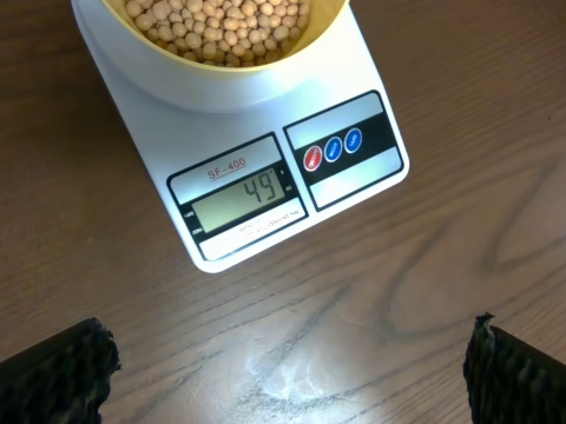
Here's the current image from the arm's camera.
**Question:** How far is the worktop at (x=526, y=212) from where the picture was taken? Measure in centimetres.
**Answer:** 28.9 centimetres.

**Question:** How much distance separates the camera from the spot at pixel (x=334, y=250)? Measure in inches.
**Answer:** 10.0 inches.

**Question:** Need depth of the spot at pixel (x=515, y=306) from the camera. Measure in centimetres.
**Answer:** 28.5 centimetres.

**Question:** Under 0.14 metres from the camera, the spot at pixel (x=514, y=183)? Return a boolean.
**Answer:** False

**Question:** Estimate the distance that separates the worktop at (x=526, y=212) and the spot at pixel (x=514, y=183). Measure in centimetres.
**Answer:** 2.5 centimetres.

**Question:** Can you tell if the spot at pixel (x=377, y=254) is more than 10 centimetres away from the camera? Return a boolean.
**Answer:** True

